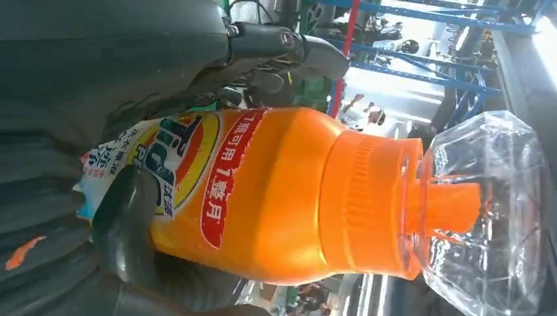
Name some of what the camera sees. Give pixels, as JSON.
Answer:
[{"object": "label", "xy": [164, 165]}]

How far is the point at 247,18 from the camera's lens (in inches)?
28.13
